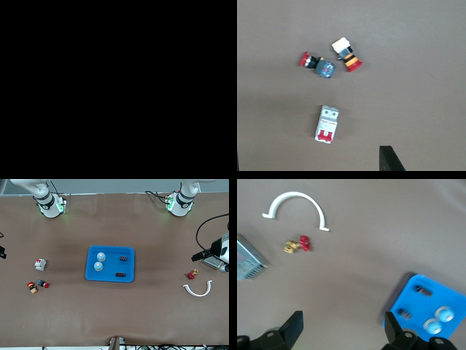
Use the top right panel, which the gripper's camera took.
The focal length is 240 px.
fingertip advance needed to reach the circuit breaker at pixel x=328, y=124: 0.346m.
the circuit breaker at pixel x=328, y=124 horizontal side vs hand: Right.
